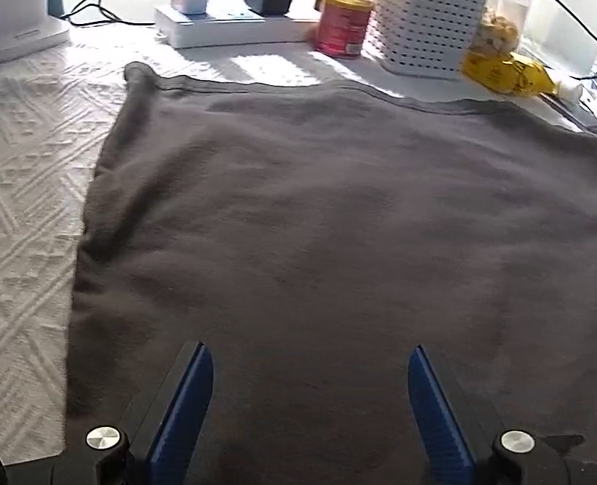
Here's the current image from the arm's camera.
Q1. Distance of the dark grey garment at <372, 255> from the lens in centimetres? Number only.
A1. 21.2

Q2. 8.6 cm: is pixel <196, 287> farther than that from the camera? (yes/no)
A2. Yes

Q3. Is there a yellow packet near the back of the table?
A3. Yes, a yellow packet lies near the back on the right.

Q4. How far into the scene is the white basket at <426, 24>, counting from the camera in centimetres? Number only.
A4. 39.0

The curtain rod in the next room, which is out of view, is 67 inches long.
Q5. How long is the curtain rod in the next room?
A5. The curtain rod in the next room is 67 inches long.

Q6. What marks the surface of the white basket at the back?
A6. It is covered in rows of small holes.

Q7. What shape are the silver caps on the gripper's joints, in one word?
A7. Round

